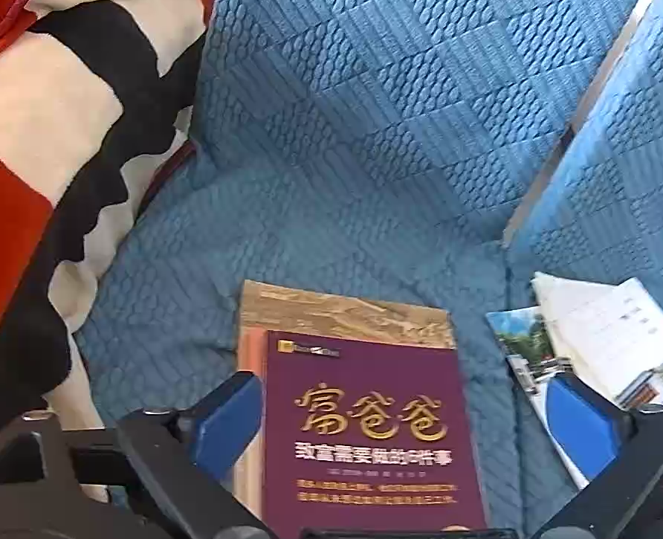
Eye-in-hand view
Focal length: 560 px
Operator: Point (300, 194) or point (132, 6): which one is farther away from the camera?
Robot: point (300, 194)
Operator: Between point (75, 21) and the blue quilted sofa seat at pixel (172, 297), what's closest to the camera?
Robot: point (75, 21)
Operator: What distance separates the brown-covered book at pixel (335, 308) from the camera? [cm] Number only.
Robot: 46.6
